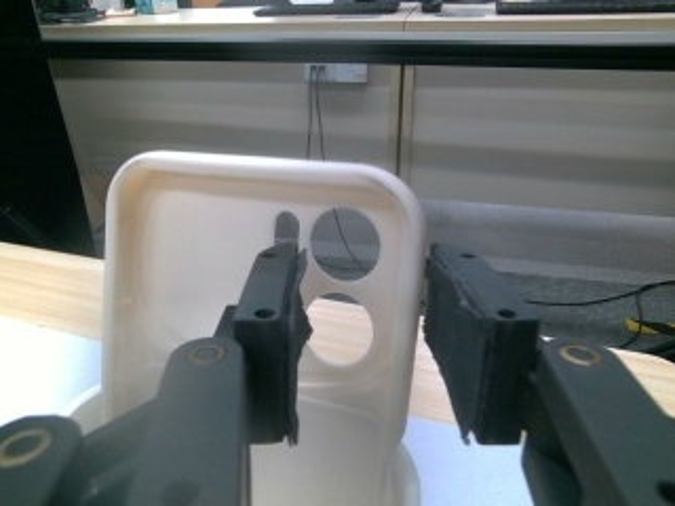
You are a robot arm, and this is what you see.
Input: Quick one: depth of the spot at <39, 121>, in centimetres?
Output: The camera is 113.3 centimetres from the spot at <39, 121>.
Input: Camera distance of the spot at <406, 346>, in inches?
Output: The spot at <406, 346> sits about 3.6 inches away.
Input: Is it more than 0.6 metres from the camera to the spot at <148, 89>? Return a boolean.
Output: true
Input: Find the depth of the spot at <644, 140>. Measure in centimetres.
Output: Estimated at 114.0 centimetres.
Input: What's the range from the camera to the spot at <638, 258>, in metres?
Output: Looks like 1.490 metres.
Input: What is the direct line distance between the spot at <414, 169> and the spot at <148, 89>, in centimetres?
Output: About 84.3 centimetres, straight-line.
